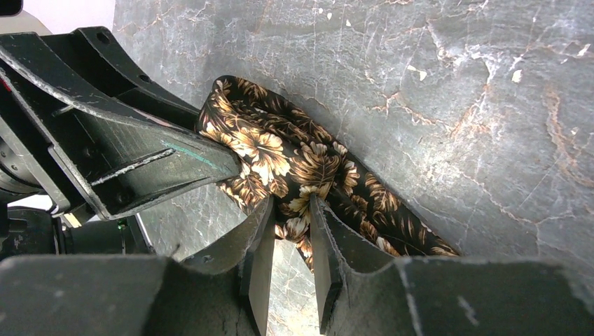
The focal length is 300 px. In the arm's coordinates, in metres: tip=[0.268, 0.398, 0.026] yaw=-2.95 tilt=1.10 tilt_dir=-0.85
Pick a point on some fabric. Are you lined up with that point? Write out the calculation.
Fabric: at (298, 164)
Going straight down, the gripper lands at: (292, 202)
Gap right in the image: about 0.014 m
Gap up in the image: about 0.019 m
Image right, in the arm's axes = (cos(yaw), sin(yaw)) = (cos(-2.95), sin(-2.95)) = (-0.982, -0.190)
Image up, in the arm's axes = (-sin(yaw), cos(yaw)) = (0.190, -0.982)
Move = gap right * image right + gap up * image up = 0.014 * (-0.982, -0.190) + 0.019 * (0.190, -0.982) = (-0.010, -0.021) m
New position = tip + move = (0.268, 0.398) + (-0.010, -0.021) = (0.258, 0.377) m
Length of the move = sqrt((-0.010)^2 + (-0.021)^2) = 0.023 m
Lined up (within 0.02 m)? 0.023 >= 0.02, so no
